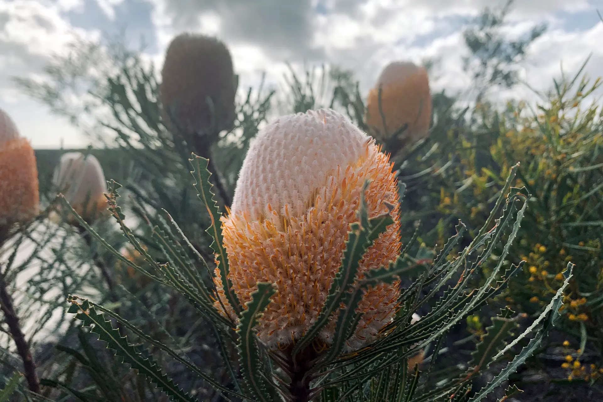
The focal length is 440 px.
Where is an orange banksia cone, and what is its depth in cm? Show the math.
Position in the image: (309, 223)
Opposite edges: (290, 344), (317, 111)
Size in the image = sqrt((317 - 290)^2 + (344 - 111)^2) = 235 px
Physical size ≈ 10.1 cm
Distance from the camera = focal length * physical size / size in the image = 440 * 10.1 / 235 = 18.9 cm
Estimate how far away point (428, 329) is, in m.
0.19
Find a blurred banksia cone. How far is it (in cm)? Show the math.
Position in the image: (195, 86)
Opposite edges: (194, 34), (201, 152)
Size in the image = sqrt((201 - 194)^2 + (152 - 34)^2) = 118 px
Physical size ≈ 12.3 cm
Distance from the camera = focal length * physical size / size in the image = 440 * 12.3 / 118 = 45.9 cm
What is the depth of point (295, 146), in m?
0.20
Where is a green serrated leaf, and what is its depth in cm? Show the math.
Position in the image: (215, 225)
Opposite edges: (196, 155), (234, 320)
Size in the image = sqrt((234 - 196)^2 + (320 - 155)^2) = 169 px
Physical size ≈ 6.9 cm
Distance from the camera = focal length * physical size / size in the image = 440 * 6.9 / 169 = 18.0 cm
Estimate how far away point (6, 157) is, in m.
0.35
